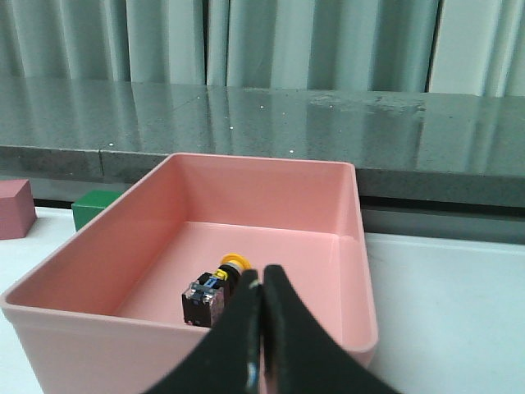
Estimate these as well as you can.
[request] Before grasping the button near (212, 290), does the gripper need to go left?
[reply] yes
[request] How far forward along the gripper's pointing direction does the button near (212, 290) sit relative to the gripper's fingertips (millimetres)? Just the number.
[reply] 209
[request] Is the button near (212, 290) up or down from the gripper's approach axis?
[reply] down
